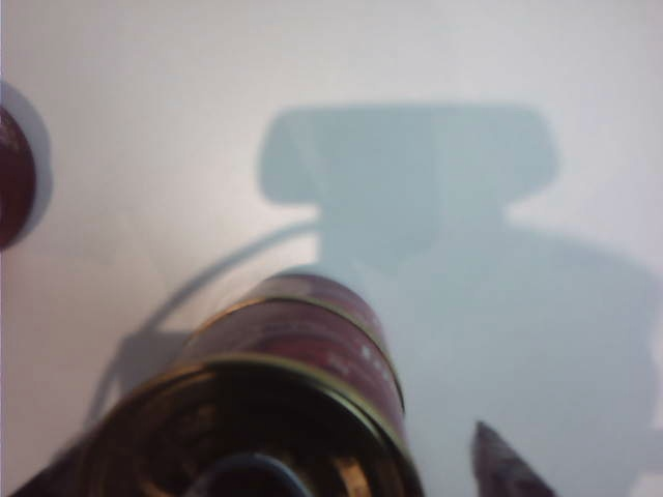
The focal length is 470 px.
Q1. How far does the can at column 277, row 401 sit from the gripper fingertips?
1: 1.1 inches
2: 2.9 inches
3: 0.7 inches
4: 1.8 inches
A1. 1

